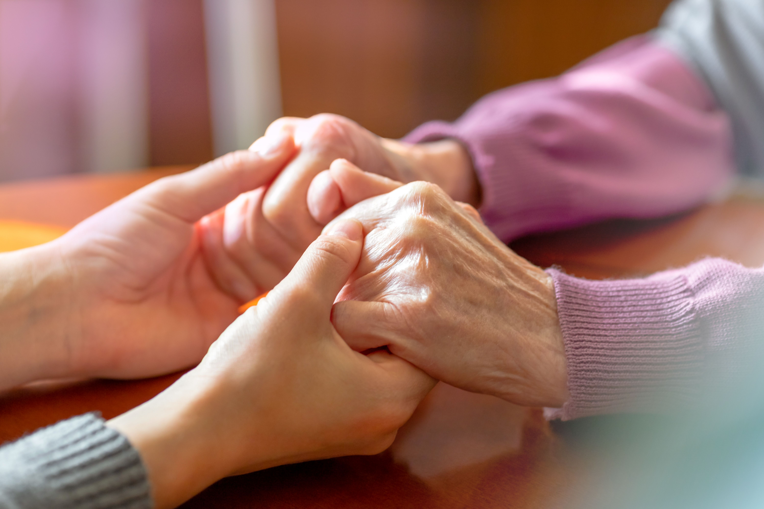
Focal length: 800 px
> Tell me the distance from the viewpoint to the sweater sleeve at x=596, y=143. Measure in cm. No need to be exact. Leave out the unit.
40
